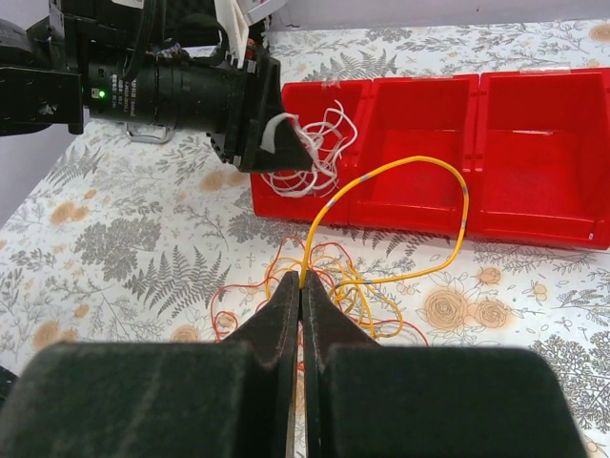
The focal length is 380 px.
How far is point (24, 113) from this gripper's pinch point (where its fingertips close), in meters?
0.222

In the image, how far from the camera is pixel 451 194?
0.429 metres

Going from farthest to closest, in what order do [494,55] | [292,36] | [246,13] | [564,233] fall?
[292,36] → [494,55] → [564,233] → [246,13]

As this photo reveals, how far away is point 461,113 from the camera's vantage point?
446 mm

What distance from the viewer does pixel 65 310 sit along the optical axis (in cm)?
50.7

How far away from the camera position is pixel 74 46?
246mm

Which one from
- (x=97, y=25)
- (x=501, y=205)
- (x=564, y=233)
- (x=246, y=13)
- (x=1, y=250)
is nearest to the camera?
(x=97, y=25)

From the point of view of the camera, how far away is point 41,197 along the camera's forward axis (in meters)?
0.664

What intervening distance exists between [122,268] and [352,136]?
357 millimetres

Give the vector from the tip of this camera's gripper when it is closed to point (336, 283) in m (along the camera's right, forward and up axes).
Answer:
(0.036, 0.266, -0.037)

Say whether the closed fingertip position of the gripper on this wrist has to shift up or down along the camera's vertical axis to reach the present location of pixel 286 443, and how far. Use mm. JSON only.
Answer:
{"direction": "down", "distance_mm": 20}

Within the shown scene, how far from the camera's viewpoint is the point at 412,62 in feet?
1.876

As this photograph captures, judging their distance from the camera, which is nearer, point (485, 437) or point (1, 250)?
point (485, 437)

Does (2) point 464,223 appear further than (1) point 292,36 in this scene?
No

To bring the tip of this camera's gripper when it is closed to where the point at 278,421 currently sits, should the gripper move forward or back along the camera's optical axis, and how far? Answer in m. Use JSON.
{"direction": "back", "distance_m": 0.092}

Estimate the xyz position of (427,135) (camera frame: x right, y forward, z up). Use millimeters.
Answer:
(158, 483, 126)

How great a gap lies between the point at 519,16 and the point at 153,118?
566 millimetres

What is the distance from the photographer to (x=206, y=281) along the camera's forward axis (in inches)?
18.33

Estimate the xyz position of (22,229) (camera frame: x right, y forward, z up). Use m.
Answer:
(-0.481, 0.629, 0.006)

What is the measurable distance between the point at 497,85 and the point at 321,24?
40.6 centimetres

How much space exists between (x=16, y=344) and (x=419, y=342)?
0.521 m

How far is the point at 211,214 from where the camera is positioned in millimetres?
523

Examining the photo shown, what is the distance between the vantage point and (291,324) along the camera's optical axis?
92 millimetres

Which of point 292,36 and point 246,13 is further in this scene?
point 292,36

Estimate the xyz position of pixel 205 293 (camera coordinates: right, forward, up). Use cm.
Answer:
(-12.2, 45.7, -7.3)

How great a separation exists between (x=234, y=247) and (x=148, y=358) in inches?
17.81

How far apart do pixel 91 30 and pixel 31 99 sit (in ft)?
0.199
